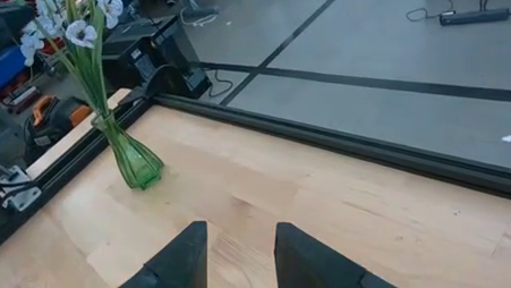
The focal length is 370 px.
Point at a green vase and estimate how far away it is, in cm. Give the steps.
Position in the image: (141, 164)
Edges: (93, 121), (155, 183)
Apparent span = √((155 − 93)² + (183 − 121)²) = 88 px
Actual span ≈ 13.1 cm
Depth = focal length × actual span / apparent span = 370 × 13.1 / 88 = 55.1 cm
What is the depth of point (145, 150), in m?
0.569
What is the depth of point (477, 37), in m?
1.773
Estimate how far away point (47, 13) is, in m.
0.419
